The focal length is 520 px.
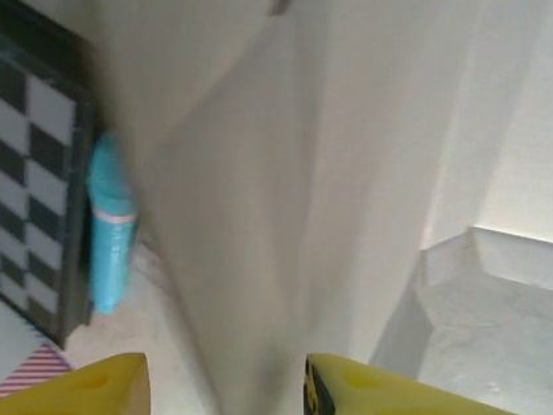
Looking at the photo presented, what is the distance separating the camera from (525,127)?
0.846ft

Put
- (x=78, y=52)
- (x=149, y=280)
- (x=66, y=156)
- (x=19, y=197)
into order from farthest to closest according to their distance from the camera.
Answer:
(x=149, y=280)
(x=19, y=197)
(x=66, y=156)
(x=78, y=52)

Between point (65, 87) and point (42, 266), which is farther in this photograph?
point (42, 266)

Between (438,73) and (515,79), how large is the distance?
3.6 cm

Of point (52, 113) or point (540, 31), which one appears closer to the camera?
point (540, 31)

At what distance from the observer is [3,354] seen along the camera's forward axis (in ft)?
2.243

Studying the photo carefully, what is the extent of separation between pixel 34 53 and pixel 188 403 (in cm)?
41.0

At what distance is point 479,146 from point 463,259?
0.242 ft

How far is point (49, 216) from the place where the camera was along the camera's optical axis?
1.376 ft

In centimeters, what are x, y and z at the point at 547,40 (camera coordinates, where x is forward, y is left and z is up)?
(23.3, -11.6, 7.2)

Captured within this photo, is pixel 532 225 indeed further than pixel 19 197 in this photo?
No

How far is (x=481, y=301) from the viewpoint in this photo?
0.324 m

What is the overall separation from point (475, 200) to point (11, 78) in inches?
12.24

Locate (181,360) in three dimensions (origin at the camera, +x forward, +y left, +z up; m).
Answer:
(0.531, 0.098, -0.156)

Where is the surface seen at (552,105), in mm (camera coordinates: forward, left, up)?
(247, -124, 47)

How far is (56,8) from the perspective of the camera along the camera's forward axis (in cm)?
34.6

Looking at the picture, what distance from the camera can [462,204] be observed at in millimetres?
295

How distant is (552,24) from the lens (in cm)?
22.9

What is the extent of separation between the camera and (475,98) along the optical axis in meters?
0.261

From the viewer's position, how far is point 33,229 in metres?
0.444

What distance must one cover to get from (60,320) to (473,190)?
0.420 metres

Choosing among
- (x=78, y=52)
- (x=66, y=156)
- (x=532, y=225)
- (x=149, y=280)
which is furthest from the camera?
(x=149, y=280)

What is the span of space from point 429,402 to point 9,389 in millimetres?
743
